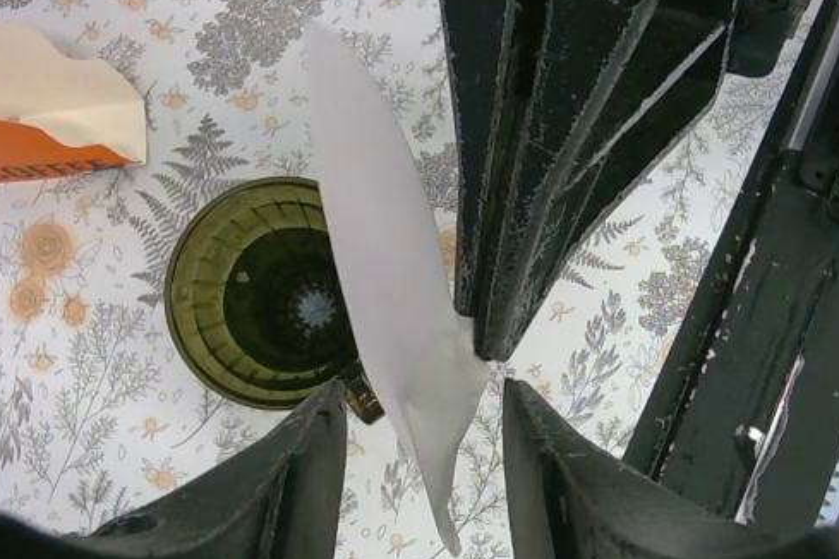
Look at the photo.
Question: how much left or right till im lined up with the coffee filter seen at x=378, y=239
[millimetres] Use a full sentence.
Answer: The lateral move that lines the hand up with the coffee filter seen at x=378, y=239 is 9 mm to the left.

Question: From the fingertips, how far forward (along the gripper axis) is the coffee filter seen at x=378, y=239, in millimetres? Use a full sentence.
Answer: The fingertips would draw even with the coffee filter seen at x=378, y=239 after a forward move of 19 mm.

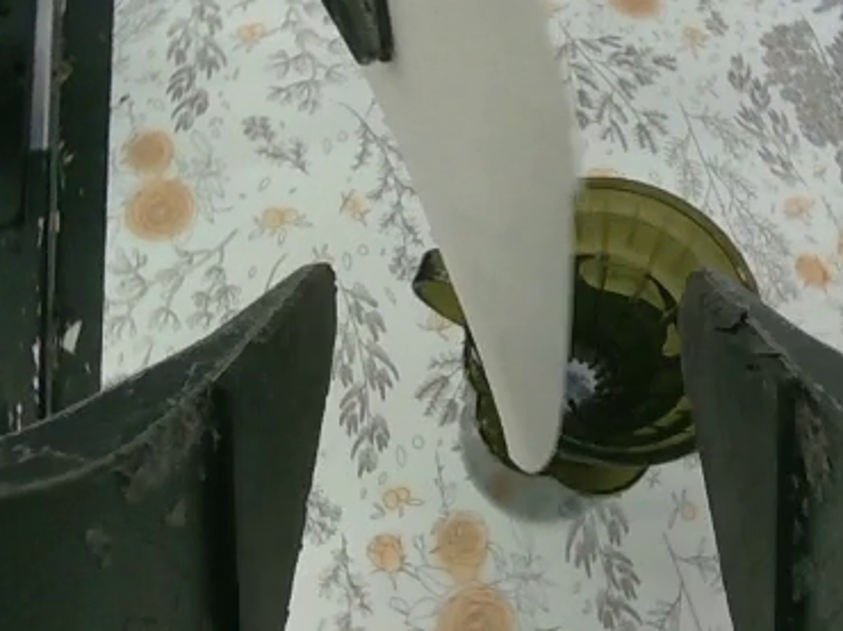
Question: how much left or right till im lined up with the dripper seen at x=641, y=294
[millimetres] Use a full sentence.
Answer: The lateral move that lines the hand up with the dripper seen at x=641, y=294 is 53 mm to the right.

Question: From the fingertips, how far forward (along the gripper axis) is the dripper seen at x=641, y=294, in millimetres? Use a full sentence.
Answer: The fingertips would draw even with the dripper seen at x=641, y=294 after a forward move of 111 mm.

